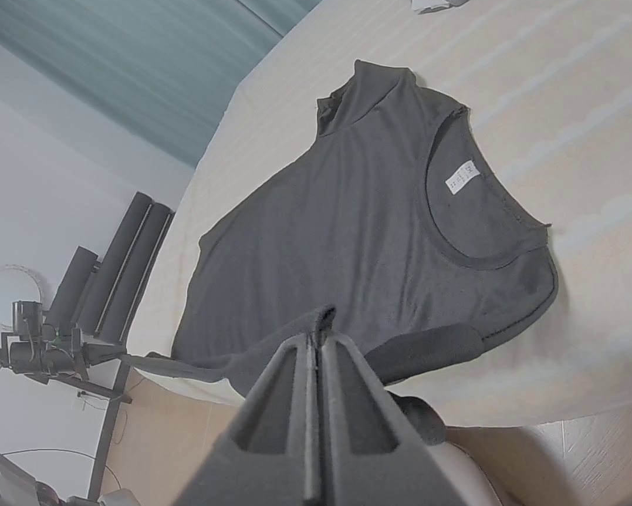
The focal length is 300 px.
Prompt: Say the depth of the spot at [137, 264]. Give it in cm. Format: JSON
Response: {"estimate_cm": 213.4}

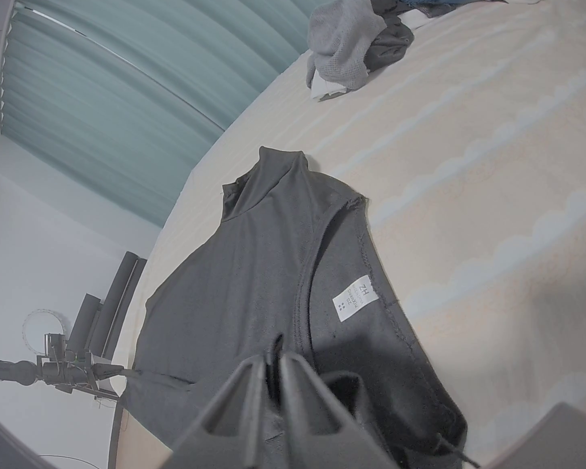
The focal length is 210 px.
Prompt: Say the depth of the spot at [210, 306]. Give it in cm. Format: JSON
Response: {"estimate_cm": 25.6}

